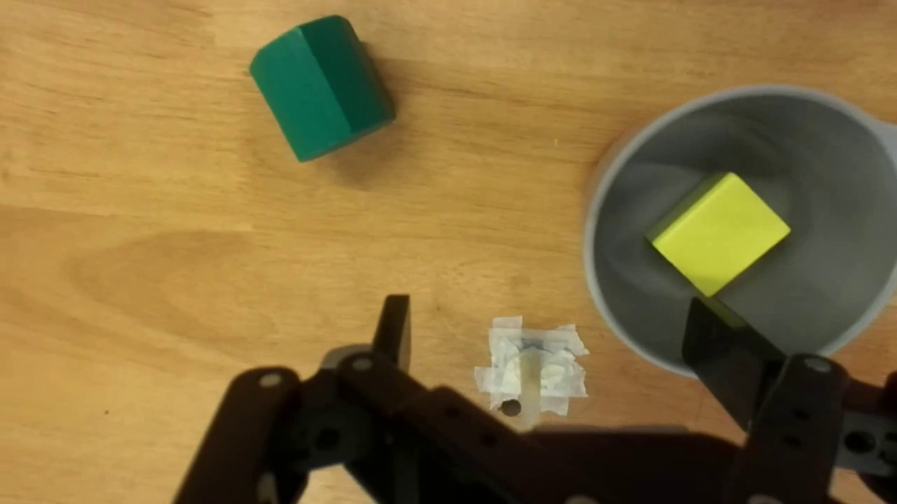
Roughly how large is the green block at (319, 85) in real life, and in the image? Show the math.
Physical size ≈ 4.0 cm
Edges: (290, 30), (350, 142)
Size in pixels = √((350 - 290)² + (142 - 30)²) = 127 px
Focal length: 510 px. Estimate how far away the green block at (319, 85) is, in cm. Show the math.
Distance = focal length × physical size / size in pixels = 510 × 4.0 / 127 = 16.1 cm
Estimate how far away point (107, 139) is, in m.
0.225
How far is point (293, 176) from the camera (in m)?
0.219
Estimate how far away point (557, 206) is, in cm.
20.8
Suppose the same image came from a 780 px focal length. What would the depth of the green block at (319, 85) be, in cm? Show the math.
Distance = focal length × physical size / size in pixels = 780 × 4.0 / 127 = 24.6 cm
